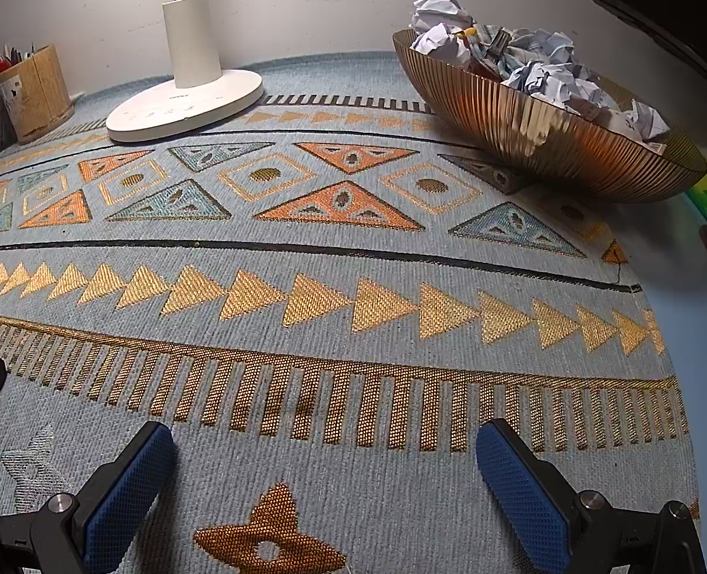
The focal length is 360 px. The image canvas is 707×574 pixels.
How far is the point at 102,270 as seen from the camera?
0.148 m

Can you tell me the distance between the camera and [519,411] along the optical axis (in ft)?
0.366

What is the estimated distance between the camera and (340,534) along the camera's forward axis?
8.4 centimetres

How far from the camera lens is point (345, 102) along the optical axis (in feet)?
0.947

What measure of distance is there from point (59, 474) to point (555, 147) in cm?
27.4

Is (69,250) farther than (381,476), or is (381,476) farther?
(69,250)

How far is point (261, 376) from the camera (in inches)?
4.54

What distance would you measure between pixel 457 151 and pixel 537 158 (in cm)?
6.6

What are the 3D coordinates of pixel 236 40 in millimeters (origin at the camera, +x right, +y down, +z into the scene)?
(-135, -312, 352)

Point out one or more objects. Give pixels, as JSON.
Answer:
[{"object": "paper", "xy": [541, 67]}]

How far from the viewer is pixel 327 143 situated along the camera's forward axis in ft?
0.764

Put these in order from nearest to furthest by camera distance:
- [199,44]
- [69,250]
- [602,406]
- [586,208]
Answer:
[602,406] < [69,250] < [586,208] < [199,44]

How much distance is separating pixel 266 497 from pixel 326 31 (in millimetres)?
451

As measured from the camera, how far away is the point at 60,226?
0.175 metres

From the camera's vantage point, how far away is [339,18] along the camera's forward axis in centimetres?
33.6

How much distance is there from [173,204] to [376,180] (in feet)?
0.385

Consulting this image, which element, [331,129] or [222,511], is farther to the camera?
[331,129]

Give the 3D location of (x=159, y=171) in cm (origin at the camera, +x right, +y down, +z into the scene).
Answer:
(-13.1, -8.3, 21.3)
